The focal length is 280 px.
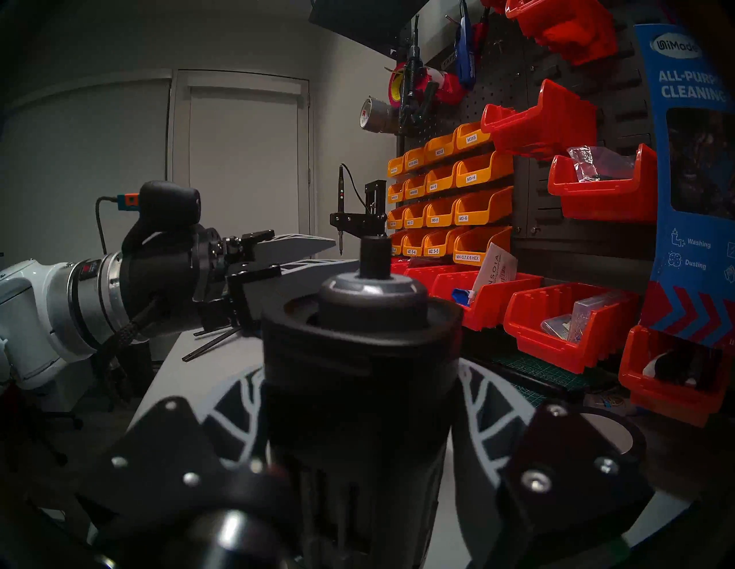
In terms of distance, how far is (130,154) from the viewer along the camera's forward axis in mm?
1835

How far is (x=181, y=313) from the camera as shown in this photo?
18.4 cm

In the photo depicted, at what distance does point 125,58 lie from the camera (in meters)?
1.621

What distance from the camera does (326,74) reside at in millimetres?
1916

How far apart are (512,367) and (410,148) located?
686 mm

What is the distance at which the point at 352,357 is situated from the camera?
6.8 centimetres

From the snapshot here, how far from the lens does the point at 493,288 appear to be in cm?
39.2

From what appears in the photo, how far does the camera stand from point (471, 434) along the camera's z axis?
7.2 cm

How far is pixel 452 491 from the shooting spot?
0.735 feet

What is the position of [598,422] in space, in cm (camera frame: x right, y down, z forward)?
(26.4, 15.8, 26.2)

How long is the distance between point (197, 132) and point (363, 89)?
144.8 centimetres

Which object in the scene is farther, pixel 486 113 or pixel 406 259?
pixel 406 259

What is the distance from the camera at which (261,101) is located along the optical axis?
210.1 cm

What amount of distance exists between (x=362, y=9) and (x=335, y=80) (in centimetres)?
119.9

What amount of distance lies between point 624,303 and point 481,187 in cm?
36.2

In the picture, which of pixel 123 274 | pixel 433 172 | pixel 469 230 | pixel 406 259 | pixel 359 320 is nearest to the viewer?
pixel 359 320

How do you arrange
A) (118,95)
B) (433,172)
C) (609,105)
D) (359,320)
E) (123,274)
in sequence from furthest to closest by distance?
(118,95), (433,172), (609,105), (123,274), (359,320)

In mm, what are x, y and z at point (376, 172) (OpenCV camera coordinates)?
(63, -517, 1287)

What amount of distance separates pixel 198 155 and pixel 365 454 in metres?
2.538

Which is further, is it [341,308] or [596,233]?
[596,233]

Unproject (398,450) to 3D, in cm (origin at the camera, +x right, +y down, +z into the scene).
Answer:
(1.0, 4.6, 7.3)

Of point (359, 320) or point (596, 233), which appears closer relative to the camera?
point (359, 320)

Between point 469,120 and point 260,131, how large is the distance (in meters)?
2.067
